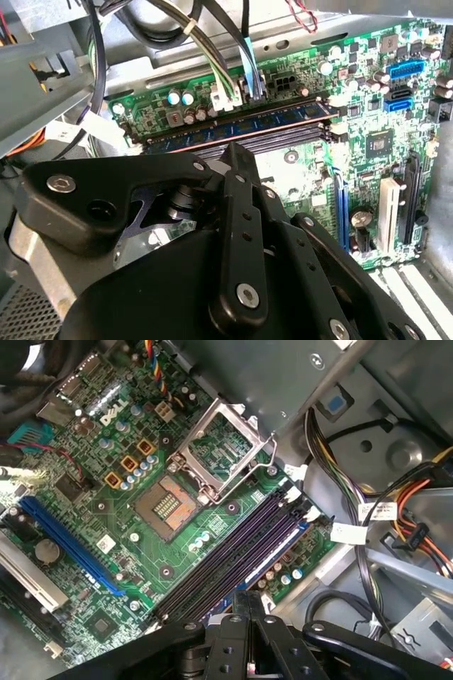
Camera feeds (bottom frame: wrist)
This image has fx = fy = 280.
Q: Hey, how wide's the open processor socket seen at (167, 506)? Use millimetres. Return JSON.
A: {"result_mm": 40}
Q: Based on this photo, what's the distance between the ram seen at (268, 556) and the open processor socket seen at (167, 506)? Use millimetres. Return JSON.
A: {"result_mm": 90}
